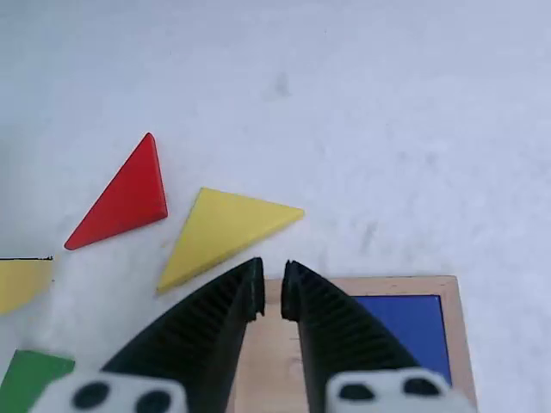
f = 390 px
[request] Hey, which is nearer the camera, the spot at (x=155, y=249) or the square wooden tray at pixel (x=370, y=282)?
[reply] the square wooden tray at pixel (x=370, y=282)
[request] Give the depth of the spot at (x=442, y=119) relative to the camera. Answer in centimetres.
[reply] ~23.7 cm
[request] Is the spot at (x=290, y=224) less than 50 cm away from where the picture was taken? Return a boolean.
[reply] true
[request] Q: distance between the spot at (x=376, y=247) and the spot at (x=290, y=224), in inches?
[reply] ~2.0 in
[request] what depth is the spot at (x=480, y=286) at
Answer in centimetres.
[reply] ~19.5 cm
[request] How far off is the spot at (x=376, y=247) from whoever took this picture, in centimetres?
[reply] ~21.3 cm
